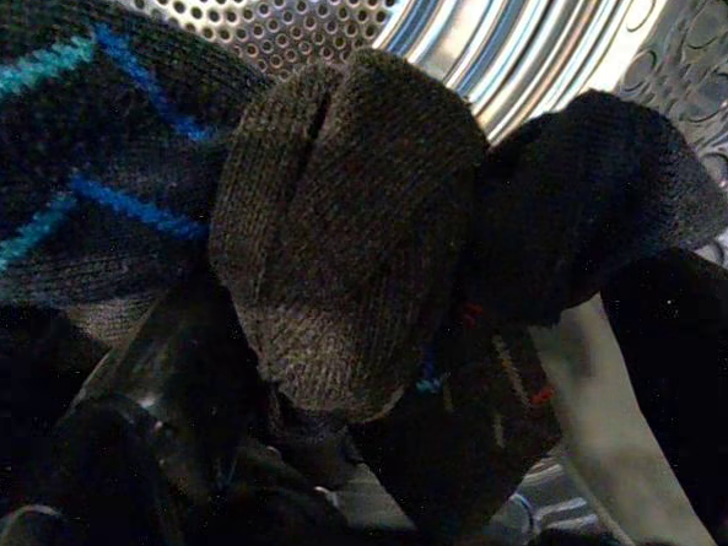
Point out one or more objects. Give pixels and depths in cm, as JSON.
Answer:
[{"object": "washer drum", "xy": [561, 36], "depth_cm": 35.1}, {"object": "knitted garment", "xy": [341, 220], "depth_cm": 5.9}]

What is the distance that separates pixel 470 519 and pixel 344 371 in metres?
0.052

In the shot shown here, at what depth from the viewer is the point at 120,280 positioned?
0.202 ft

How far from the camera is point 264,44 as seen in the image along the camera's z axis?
0.394 metres

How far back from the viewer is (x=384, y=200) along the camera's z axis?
6.0cm

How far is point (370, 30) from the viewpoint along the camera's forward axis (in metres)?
0.387

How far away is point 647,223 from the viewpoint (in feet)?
0.211

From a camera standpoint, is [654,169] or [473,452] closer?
[654,169]

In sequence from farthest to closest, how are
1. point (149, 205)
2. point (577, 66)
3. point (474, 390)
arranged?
point (577, 66) → point (474, 390) → point (149, 205)

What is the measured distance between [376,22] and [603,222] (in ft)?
1.223

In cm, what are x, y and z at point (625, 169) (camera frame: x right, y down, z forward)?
(3.3, -1.3, 6.2)

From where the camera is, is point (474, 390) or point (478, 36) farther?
point (478, 36)

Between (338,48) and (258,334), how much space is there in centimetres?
38.3

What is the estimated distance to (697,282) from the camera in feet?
0.231

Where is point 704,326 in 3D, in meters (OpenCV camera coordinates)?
(0.047, 0.007, 0.067)

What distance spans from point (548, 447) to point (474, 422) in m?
0.013

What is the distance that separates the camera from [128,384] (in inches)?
2.17

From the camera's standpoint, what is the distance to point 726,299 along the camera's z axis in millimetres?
66
